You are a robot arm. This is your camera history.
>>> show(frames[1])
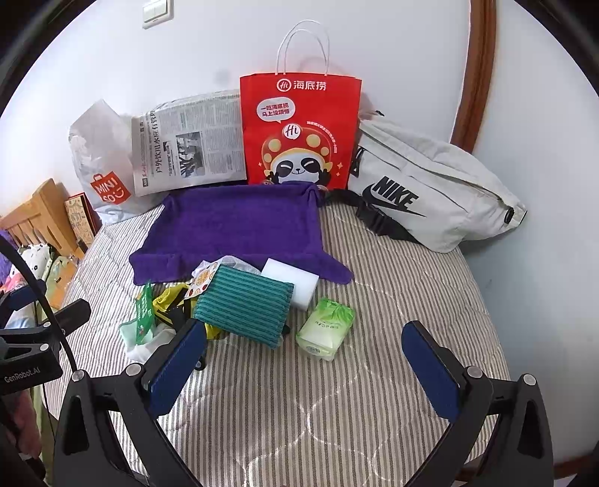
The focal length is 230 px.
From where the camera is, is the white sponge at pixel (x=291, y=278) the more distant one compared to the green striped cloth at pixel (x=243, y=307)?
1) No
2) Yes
2
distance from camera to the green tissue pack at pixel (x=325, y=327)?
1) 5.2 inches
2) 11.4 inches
2
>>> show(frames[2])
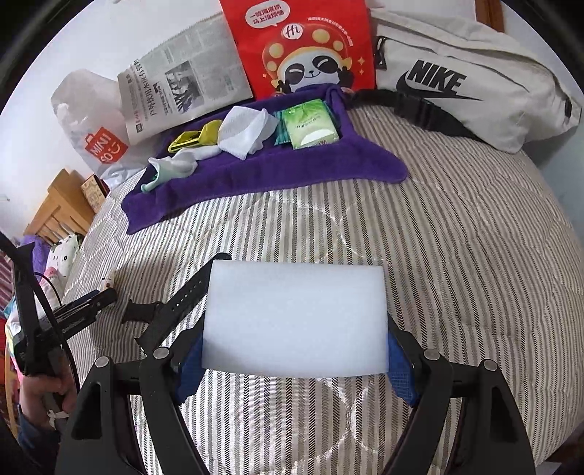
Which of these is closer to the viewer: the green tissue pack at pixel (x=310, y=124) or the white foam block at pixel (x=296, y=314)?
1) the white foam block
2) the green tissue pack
1
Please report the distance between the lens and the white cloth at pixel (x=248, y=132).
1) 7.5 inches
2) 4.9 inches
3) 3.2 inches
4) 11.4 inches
4
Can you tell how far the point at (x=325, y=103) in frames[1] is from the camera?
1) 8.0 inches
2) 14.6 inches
2
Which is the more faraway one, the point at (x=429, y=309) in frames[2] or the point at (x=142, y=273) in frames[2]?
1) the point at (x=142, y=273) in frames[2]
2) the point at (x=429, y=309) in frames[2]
1
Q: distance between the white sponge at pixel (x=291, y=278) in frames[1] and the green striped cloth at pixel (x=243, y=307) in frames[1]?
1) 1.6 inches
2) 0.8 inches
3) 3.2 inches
3
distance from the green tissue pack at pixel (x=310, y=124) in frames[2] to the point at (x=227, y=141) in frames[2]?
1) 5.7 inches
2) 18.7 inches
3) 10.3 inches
1
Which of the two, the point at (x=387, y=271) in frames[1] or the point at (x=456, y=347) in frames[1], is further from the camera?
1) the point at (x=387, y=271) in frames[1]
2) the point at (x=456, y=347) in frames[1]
1
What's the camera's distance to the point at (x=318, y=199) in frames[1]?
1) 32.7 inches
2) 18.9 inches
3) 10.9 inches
2
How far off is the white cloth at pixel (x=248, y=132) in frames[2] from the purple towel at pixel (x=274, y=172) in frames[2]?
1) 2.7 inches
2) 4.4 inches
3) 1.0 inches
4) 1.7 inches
2
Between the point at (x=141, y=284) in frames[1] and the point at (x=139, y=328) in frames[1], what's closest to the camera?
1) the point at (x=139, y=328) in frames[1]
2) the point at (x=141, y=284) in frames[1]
1
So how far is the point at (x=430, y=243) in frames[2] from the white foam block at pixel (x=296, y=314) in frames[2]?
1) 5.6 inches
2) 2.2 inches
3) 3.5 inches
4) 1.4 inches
1
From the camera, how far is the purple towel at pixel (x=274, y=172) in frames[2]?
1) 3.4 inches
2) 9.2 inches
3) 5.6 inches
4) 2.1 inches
2
